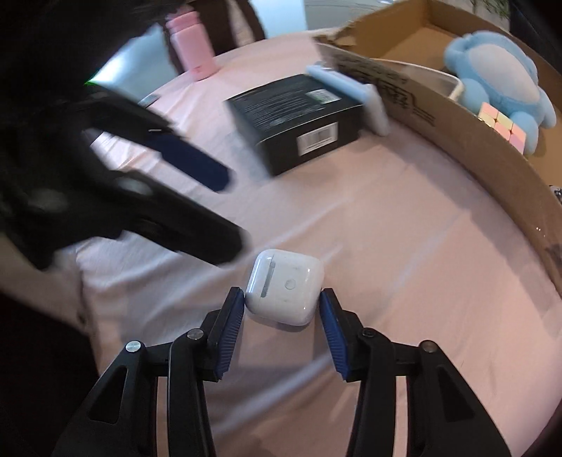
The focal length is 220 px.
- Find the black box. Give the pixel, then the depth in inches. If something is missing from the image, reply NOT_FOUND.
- (299, 123), 6 in
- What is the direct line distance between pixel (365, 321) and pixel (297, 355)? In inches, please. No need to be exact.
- Roughly 2 in.
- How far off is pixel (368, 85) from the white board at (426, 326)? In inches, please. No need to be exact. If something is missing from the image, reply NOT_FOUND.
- NOT_FOUND
